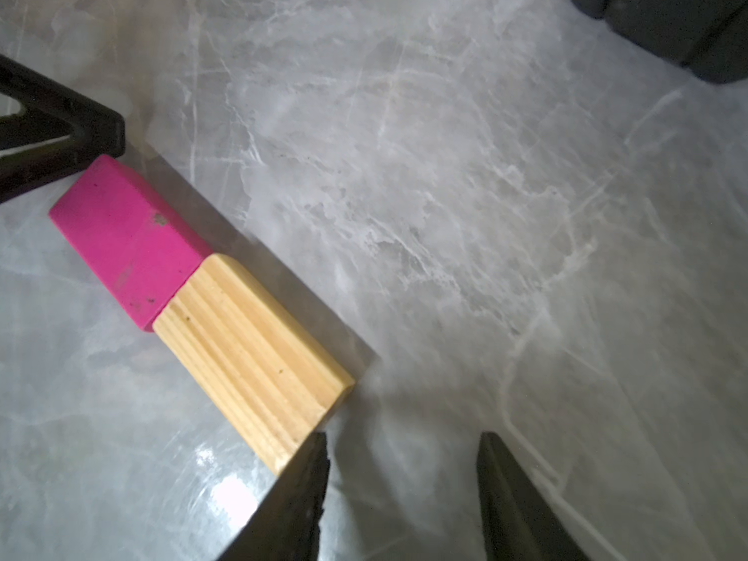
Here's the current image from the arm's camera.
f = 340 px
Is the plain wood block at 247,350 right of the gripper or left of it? left
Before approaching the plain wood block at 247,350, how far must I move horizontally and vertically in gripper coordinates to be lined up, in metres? left: 0.047 metres, up: 0.021 metres
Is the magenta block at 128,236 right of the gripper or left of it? left
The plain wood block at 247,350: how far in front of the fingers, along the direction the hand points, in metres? ~0.015 metres
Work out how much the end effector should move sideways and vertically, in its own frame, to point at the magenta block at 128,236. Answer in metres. left: 0.093 metres, up: 0.044 metres
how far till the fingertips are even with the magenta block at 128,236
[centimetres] ~4.1 centimetres
